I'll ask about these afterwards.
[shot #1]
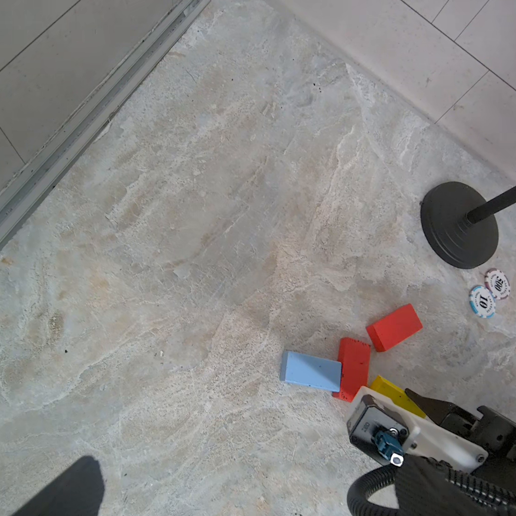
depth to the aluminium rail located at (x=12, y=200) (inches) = 12.0
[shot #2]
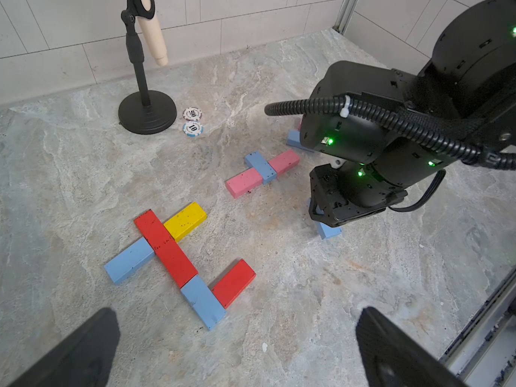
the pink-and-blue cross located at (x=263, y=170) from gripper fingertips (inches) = 14.3
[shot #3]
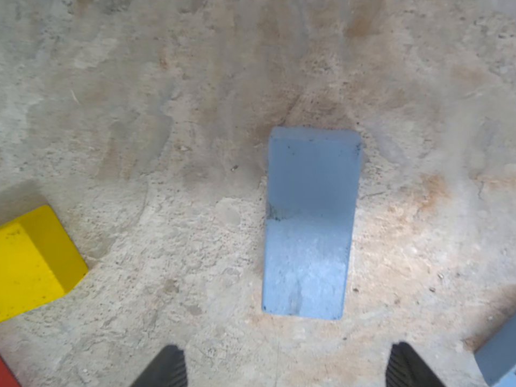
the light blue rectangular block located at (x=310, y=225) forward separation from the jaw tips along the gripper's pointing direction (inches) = 1.1
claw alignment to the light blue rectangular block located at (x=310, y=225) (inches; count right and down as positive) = 0.3, -0.7
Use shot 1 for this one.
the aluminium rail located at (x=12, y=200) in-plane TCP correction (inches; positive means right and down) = -9.3, -1.0
